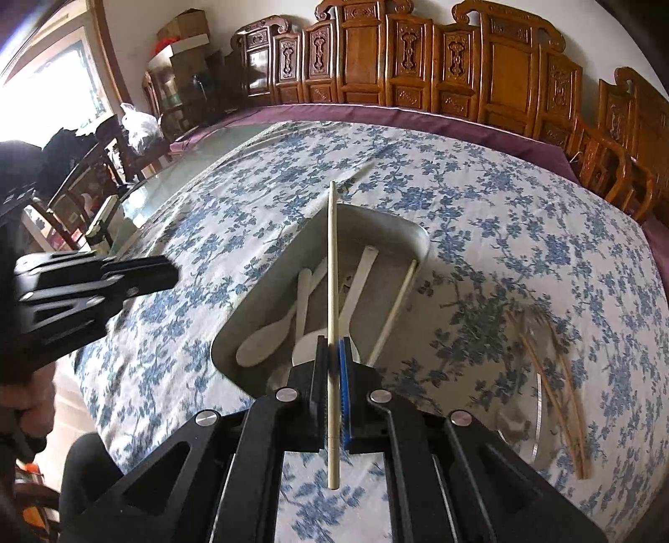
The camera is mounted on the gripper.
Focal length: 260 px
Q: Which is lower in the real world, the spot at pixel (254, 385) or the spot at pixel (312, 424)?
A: the spot at pixel (254, 385)
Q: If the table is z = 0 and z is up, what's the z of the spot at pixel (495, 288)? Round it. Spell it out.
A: zero centimetres
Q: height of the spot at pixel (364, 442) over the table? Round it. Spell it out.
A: fourteen centimetres
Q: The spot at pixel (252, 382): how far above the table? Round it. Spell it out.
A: two centimetres
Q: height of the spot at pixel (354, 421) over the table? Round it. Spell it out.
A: fourteen centimetres
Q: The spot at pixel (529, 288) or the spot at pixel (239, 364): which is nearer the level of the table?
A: the spot at pixel (529, 288)
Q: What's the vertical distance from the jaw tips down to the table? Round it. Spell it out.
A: ten centimetres
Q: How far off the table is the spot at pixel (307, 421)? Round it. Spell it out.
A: fourteen centimetres
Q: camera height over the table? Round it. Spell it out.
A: twenty-two centimetres
